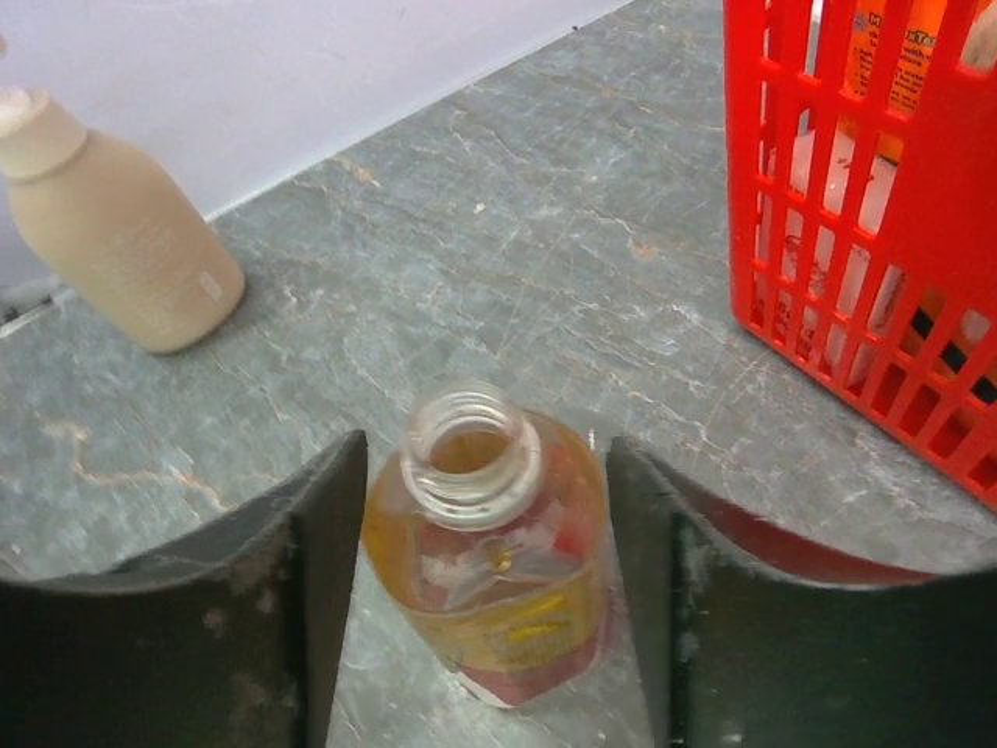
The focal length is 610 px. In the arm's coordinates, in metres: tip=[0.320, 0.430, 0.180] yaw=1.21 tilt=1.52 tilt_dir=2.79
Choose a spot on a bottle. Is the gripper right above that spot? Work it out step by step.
Bottle: pixel (98, 209)
Going straight down, the gripper lands at: (495, 471)
Offset right in the picture ≈ -0.225 m
Offset up in the picture ≈ 0.198 m
Picture right, in the arm's axes = (cos(yaw), sin(yaw)) = (cos(1.21), sin(1.21)) = (0.353, 0.936)
Picture up, in the arm's axes = (-sin(yaw), cos(yaw)) = (-0.936, 0.353)
Move = offset right × picture right + offset up × picture up = -0.225 × (0.353, 0.936) + 0.198 × (-0.936, 0.353) = (-0.265, -0.141) m
New position = tip + move = (0.320, 0.430) + (-0.265, -0.141) = (0.055, 0.289) m
Distance to move = √((-0.265)² + (-0.141)²) = 0.300 m
Lined up (within 0.02 m)? 0.300 ≥ 0.02, so no
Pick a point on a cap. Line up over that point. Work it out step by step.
Cap: pixel (42, 136)
Going straight down, the gripper lands at: (495, 471)
Offset right in the picture ≈ -0.230 m
Offset up in the picture ≈ 0.206 m
Picture right, in the arm's axes = (cos(yaw), sin(yaw)) = (cos(1.21), sin(1.21)) = (0.353, 0.936)
Picture up, in the arm's axes = (-sin(yaw), cos(yaw)) = (-0.936, 0.353)
Move = offset right × picture right + offset up × picture up = -0.230 × (0.353, 0.936) + 0.206 × (-0.936, 0.353) = (-0.274, -0.143) m
New position = tip + move = (0.320, 0.430) + (-0.274, -0.143) = (0.046, 0.287) m
Distance to move = √((-0.274)² + (-0.143)²) = 0.309 m
Already lined up (within 0.02 m)? 0.309 ≥ 0.02, so no
